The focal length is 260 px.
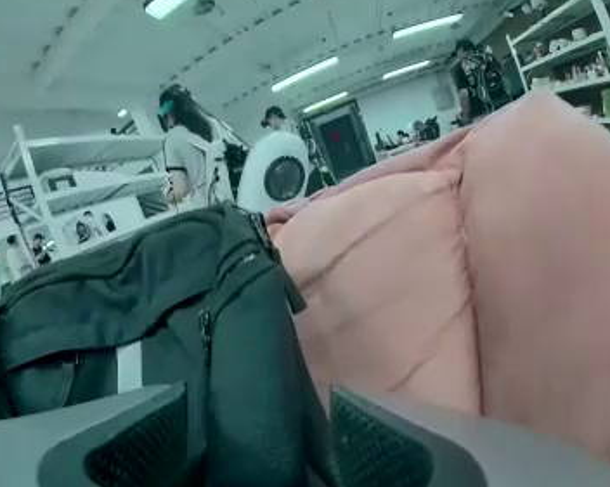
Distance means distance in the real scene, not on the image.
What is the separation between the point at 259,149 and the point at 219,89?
4135 mm

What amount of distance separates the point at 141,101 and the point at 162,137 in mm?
1139

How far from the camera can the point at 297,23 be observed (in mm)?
3085

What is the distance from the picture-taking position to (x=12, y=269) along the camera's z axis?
3.12 metres

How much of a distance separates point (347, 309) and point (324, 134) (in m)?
8.37

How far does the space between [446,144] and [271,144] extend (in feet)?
2.60

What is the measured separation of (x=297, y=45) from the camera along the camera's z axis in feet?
12.20

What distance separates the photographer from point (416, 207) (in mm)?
232

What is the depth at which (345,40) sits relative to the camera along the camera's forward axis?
4.04 m

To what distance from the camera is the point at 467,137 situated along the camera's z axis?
0.24 meters

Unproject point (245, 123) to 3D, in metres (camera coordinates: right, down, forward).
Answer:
(-1.107, -2.365, 4.832)

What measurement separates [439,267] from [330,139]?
8.33 m

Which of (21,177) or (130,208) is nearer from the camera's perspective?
(21,177)

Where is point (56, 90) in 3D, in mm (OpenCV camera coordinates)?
(-2551, -1737, 1839)

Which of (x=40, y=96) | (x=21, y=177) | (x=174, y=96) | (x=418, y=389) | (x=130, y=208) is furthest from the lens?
(x=130, y=208)

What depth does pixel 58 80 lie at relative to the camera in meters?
1.81

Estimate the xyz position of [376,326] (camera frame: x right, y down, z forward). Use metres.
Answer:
(0.060, 0.067, 0.210)

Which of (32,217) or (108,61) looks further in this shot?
(108,61)

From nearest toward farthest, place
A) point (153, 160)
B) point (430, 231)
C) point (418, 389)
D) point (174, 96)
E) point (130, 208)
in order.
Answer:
1. point (418, 389)
2. point (430, 231)
3. point (174, 96)
4. point (153, 160)
5. point (130, 208)

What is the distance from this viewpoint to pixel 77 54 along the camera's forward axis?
1.69m

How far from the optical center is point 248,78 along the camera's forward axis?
4.18 meters

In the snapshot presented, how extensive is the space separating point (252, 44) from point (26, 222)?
3.53 metres

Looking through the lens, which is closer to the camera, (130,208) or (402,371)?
(402,371)
